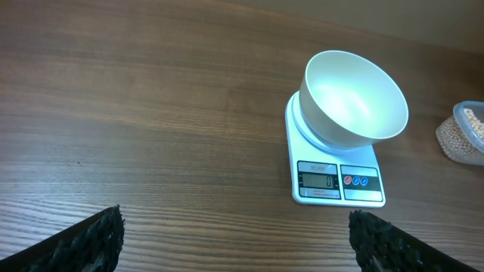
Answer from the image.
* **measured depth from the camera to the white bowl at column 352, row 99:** 432 mm
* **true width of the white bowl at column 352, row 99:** 168 mm
